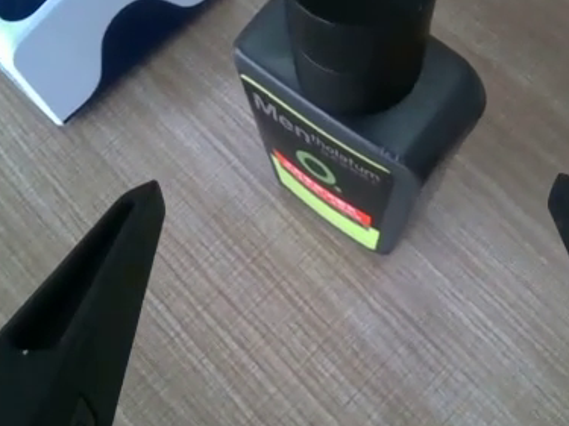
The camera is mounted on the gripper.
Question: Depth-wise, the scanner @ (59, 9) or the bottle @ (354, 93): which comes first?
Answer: the bottle

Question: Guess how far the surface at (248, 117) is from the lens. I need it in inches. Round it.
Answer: 9 in

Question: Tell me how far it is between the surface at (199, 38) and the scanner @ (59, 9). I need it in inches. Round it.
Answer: 3 in

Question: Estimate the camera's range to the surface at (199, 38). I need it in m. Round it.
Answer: 0.25 m

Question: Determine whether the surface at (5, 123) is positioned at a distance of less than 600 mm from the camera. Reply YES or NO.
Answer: YES

